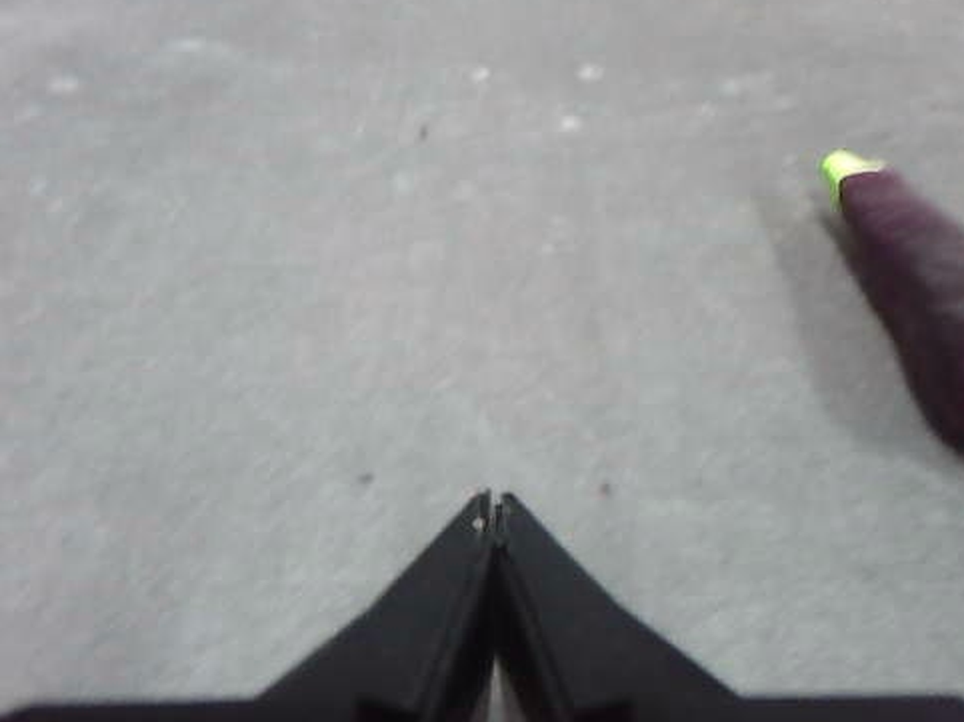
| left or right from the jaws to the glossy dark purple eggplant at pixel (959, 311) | right |
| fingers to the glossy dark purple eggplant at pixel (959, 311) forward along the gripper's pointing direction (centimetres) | 16.1 |
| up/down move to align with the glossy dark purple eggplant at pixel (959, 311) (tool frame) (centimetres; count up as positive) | -2.1 |
